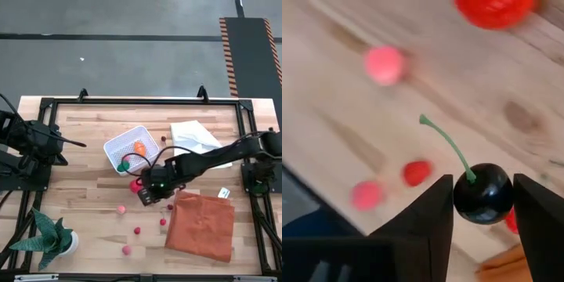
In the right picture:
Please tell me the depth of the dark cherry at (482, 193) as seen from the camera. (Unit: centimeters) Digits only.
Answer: 9.9
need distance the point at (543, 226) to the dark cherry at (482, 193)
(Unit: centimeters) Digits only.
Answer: 3.2
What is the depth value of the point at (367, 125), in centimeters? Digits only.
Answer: 27.3
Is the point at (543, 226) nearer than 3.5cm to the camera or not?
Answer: nope
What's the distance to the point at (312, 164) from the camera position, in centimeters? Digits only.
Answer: 35.2
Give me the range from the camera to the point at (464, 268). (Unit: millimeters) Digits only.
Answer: 272
